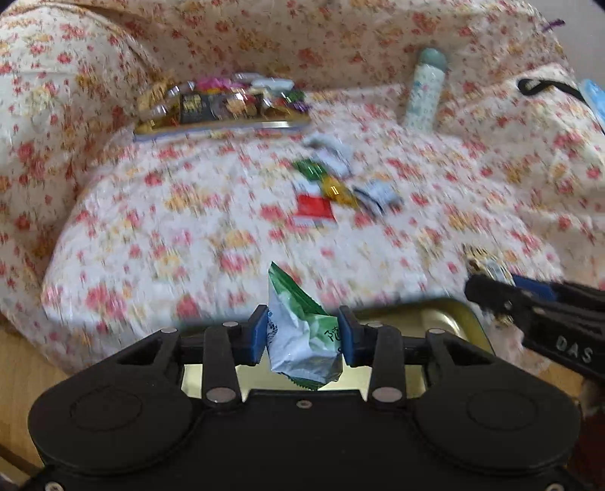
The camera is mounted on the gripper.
The distance from the camera to point (472, 187) is forty-three centimetres.
In camera coordinates, point (448, 214) has a depth of thirty-seven centimetres.
The estimated depth of point (410, 116) from the camera is fifty-one centimetres.
Point (526, 192) appears at a camera distance of thirty-seven centimetres.
Point (398, 301) has a depth from the camera of twenty-six centimetres.
Measured from the camera, the farther of point (390, 353) and point (390, 308) is point (390, 308).
